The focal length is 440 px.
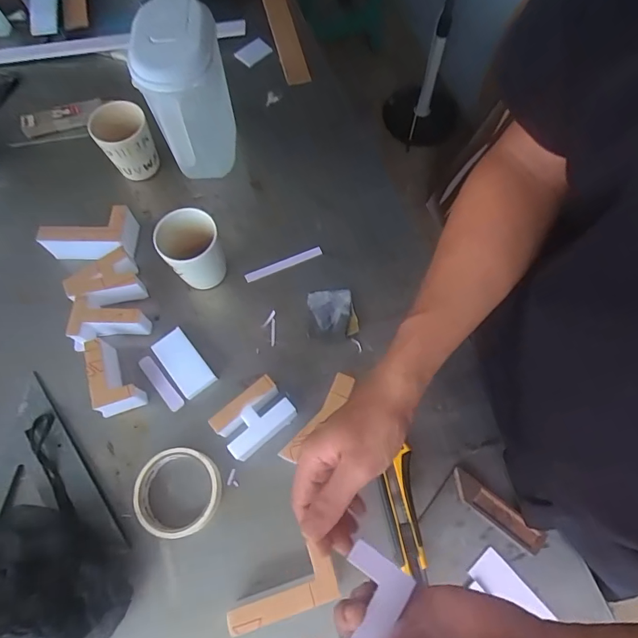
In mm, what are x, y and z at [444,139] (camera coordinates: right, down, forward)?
(481, -687, 1683)

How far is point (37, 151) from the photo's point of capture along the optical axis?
2.354 ft

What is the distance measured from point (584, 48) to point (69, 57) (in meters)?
0.88

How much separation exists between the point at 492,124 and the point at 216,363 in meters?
1.05

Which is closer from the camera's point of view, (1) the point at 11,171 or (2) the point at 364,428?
(2) the point at 364,428

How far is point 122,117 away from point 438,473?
0.62 meters

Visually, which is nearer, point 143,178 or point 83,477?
point 83,477

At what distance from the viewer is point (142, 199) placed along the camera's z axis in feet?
2.27

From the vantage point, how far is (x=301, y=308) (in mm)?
582

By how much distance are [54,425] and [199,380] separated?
0.592 ft

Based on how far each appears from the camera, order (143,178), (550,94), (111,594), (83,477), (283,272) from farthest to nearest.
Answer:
(143,178) > (283,272) > (83,477) > (111,594) > (550,94)

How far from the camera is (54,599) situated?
413 millimetres

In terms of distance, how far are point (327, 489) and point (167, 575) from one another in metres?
0.28

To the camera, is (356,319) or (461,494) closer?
(461,494)

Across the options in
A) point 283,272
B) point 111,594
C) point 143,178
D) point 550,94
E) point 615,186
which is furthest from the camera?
point 143,178

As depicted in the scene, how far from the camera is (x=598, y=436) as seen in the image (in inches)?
11.87

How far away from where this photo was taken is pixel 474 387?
527 millimetres

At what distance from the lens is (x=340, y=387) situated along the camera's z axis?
0.50 meters

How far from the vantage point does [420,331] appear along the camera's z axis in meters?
0.34

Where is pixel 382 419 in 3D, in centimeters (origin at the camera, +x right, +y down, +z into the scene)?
(4.7, 7.3, 32.3)

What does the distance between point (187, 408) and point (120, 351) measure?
12.6 cm

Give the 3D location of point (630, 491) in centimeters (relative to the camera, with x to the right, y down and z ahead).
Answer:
(19.8, 10.9, 28.0)

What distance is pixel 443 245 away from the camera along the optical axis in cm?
37.6
